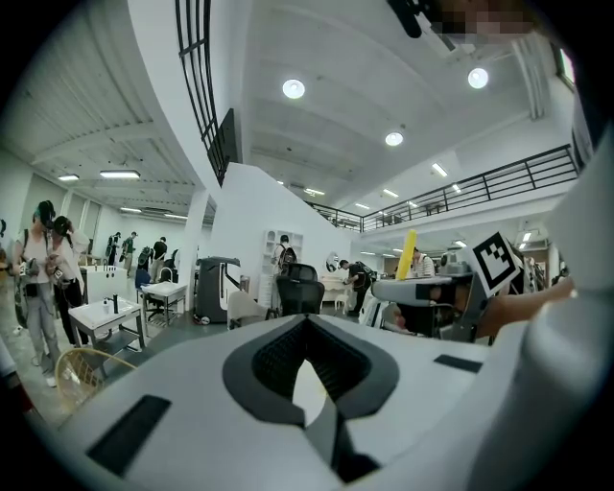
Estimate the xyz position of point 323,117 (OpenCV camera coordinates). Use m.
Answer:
(0.610, -4.541, 4.137)

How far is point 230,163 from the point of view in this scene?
3.470 meters

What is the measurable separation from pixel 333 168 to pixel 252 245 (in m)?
5.895

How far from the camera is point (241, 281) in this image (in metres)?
2.784

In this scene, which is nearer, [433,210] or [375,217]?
[433,210]

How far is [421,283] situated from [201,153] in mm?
2939

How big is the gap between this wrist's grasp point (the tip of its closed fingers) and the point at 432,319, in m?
0.181

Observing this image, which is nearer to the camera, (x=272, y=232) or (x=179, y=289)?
(x=179, y=289)

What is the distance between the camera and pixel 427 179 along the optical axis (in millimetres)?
5376

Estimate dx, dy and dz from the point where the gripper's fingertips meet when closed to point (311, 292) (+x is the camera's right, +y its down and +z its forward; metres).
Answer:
(0.036, 0.402, 1.215)

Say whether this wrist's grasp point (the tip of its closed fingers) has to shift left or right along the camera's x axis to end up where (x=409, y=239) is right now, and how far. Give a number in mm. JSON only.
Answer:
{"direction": "right", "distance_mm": 147}

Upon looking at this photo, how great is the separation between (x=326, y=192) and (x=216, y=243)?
754.3 cm

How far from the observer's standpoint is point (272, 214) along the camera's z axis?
12.217 ft

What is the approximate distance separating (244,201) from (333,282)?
3.232m

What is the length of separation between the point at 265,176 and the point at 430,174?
6986mm

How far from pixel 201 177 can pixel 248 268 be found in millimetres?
2214

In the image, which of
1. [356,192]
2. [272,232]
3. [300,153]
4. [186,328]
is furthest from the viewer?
[356,192]

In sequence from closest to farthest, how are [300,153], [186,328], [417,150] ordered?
[186,328]
[417,150]
[300,153]

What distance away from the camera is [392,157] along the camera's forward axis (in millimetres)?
5128

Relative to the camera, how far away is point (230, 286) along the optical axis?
2191 mm

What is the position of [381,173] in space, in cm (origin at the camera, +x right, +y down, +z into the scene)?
(352.4, -339.9, 597.6)

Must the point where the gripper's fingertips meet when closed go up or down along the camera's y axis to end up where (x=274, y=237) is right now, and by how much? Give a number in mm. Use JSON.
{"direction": "up", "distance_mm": 242}

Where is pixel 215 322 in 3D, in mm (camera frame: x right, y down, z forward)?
(-1484, 1270, 1959)

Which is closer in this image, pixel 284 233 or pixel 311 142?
pixel 284 233

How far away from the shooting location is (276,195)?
3.834 meters

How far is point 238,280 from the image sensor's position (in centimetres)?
232.5

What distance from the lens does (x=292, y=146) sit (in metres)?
5.701
